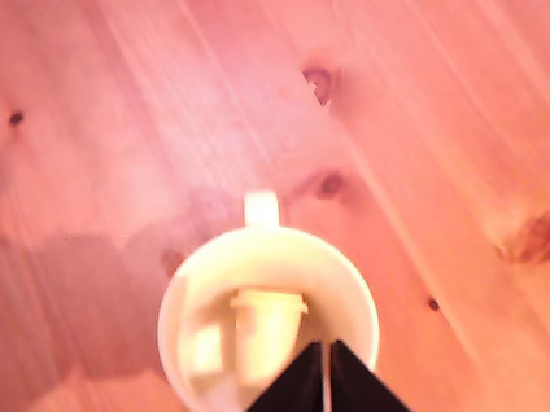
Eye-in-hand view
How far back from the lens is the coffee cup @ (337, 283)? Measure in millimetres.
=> Roughly 239 millimetres from the viewpoint.
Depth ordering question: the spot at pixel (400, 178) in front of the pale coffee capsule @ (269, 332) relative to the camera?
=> No
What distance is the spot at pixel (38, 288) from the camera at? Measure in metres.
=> 0.297 metres from the camera.
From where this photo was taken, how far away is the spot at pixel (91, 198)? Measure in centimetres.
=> Estimated at 31.8 centimetres.
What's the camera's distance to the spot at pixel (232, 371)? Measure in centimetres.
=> Its depth is about 28.1 centimetres.
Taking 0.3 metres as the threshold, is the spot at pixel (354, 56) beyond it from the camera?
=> Yes
